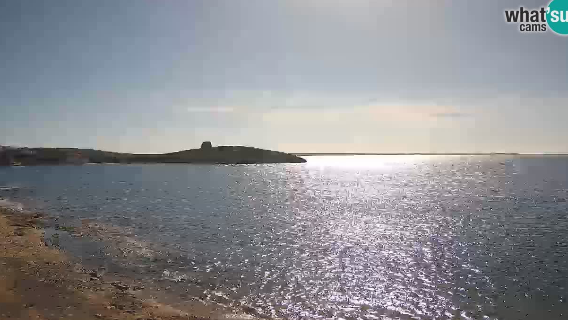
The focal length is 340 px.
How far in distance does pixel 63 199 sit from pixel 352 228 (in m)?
55.3

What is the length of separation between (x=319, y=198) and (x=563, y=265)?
50.5 m

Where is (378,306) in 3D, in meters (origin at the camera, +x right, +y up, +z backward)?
(4.86, -7.53, -17.57)

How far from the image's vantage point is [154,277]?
21.9 m

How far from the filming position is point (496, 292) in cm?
1937

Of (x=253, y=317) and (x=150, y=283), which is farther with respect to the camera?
(x=150, y=283)

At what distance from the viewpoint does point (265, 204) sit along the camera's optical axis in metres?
61.1

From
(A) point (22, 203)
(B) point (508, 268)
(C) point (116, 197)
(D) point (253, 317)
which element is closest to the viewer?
(D) point (253, 317)

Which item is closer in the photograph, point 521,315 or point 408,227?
point 521,315

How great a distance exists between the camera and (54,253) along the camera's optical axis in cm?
2620

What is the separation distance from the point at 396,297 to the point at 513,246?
1790 cm

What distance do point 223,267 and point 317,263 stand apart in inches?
264

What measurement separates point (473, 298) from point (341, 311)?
757 cm

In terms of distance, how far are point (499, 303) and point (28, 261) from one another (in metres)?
28.8

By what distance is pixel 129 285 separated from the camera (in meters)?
20.2

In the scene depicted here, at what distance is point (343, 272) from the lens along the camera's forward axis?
22.7 metres

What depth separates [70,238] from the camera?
106ft

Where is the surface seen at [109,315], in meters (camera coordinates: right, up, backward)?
(-7.71, -6.90, -15.15)

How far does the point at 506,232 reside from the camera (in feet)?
118

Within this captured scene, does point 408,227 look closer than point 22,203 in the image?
Yes

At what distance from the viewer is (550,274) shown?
2228cm

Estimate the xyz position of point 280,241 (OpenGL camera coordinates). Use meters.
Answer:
(-0.28, -7.63, -32.07)

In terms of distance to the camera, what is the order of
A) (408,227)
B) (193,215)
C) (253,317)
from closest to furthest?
(253,317)
(408,227)
(193,215)
